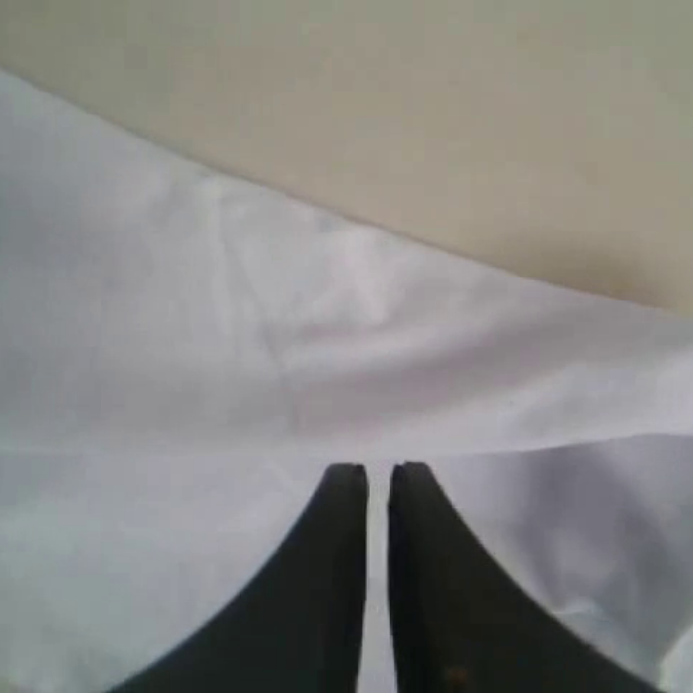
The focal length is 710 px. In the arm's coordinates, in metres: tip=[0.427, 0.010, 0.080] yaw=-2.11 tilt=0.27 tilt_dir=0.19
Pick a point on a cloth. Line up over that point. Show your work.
Cloth: pixel (158, 338)
Where the gripper would land: (431, 370)
Offset right in the picture ≈ -0.091 m
Offset up in the picture ≈ 0.005 m
Picture right, in the arm's axes = (cos(yaw), sin(yaw)) = (cos(-2.11), sin(-2.11)) = (-0.513, -0.858)
Picture up, in the arm's axes = (-sin(yaw), cos(yaw)) = (0.858, -0.513)
Move = offset right * picture right + offset up * picture up = -0.091 * (-0.513, -0.858) + 0.005 * (0.858, -0.513) = (0.051, 0.076) m
New position = tip + move = (0.427, 0.010) + (0.051, 0.076) = (0.478, 0.086) m
Length of the move = sqrt(0.051^2 + 0.076^2) = 0.092 m
Lined up before the move (within 0.02 m)? 0.092 >= 0.02, so no
